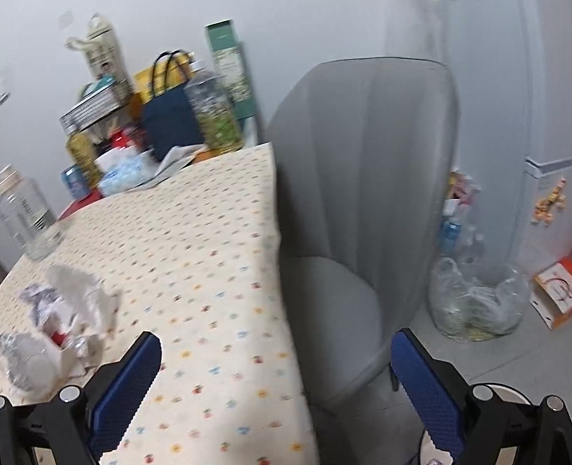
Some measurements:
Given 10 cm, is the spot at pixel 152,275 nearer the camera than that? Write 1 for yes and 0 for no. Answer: 0
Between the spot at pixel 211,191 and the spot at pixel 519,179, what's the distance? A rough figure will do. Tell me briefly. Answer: That's roughly 86 cm.
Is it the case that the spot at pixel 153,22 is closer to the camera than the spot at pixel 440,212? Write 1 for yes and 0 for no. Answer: 0
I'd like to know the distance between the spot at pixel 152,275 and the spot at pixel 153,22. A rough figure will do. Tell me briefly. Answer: It comes to 96 cm.
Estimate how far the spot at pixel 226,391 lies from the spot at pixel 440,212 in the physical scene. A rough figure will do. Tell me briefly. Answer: Straight line: 33 cm.
